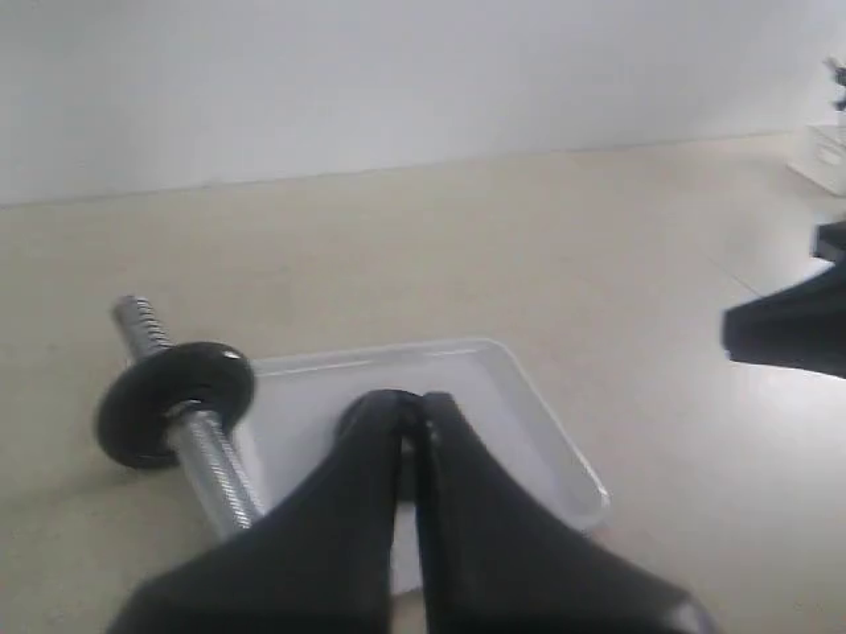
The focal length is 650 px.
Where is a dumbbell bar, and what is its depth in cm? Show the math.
Pixel: (168, 412)
Edge pixels: (146, 468), (232, 349)
Size in the image = √((232 − 146)² + (468 − 349)²) = 147 px
Actual size ≈ 9.4 cm
Distance from the camera = focal length × actual size ÷ size in the image = 650 × 9.4 ÷ 147 = 41.6 cm
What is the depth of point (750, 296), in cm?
80.6
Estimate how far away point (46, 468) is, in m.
0.399
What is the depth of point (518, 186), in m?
0.877
